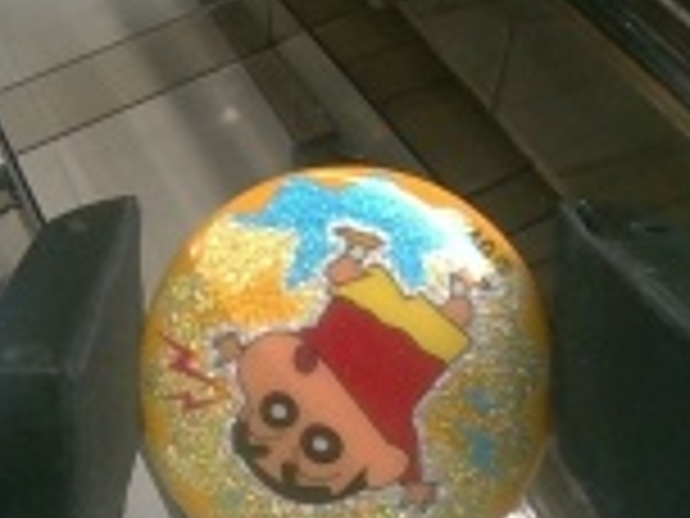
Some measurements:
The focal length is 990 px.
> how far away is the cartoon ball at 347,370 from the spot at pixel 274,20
Estimated: 0.147 m.
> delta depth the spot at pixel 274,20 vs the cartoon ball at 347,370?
About 0.132 m further away.
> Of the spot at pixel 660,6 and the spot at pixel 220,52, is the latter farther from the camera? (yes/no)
Yes
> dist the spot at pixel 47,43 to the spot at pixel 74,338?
Roughly 0.191 m.
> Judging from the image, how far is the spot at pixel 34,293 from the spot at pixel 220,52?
They're about 0.154 m apart.
